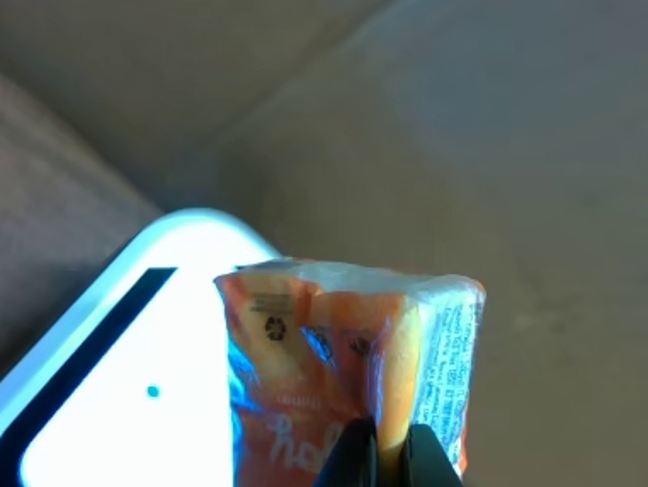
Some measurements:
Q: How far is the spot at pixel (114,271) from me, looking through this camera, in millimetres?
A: 150 mm
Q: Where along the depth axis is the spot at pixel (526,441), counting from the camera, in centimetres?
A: 29.8 cm
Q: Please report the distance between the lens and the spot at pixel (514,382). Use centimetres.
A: 27.0 cm
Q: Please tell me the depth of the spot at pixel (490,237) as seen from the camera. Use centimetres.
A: 22.0 cm
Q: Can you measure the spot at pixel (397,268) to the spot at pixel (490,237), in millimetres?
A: 47 mm
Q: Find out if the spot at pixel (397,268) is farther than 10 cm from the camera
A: yes
